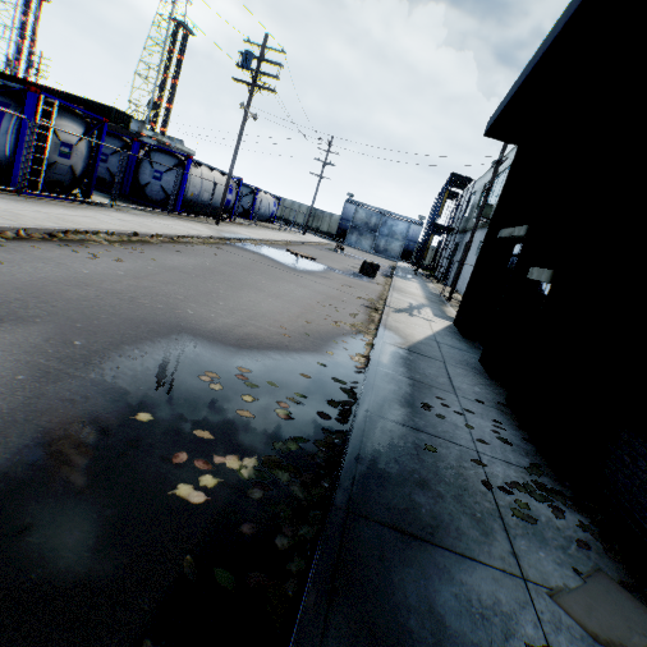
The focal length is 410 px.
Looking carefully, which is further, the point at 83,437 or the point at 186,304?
the point at 186,304

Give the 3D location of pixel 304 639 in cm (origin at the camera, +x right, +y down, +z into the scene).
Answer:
(-8, 156, 215)

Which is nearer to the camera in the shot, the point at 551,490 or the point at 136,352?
the point at 551,490

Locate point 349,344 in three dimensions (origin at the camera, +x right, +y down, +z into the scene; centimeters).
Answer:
(55, 41, 825)

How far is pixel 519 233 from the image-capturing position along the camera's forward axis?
912 cm

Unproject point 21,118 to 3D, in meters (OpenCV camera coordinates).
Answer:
(-8.60, -5.90, 11.95)

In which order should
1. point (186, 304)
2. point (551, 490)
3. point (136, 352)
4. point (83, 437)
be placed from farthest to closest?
point (186, 304) → point (136, 352) → point (551, 490) → point (83, 437)

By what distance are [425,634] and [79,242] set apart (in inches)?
404

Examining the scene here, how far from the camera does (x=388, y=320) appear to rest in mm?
10891

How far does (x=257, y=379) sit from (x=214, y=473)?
2020 mm

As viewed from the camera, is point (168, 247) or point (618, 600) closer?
point (618, 600)

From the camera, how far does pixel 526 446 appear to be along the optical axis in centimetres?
531

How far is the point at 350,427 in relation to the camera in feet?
15.9

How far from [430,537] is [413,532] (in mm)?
130

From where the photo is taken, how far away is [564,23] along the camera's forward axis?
517 centimetres

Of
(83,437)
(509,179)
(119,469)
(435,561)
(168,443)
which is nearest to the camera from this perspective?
(435,561)

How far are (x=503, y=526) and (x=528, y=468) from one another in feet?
4.76

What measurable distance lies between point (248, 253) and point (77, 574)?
1499 cm

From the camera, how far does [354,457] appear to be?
3885mm

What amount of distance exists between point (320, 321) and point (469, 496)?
5967mm

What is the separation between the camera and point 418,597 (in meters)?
2.57

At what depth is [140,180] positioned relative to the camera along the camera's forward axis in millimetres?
21474

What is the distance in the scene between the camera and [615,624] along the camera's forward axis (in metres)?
2.80
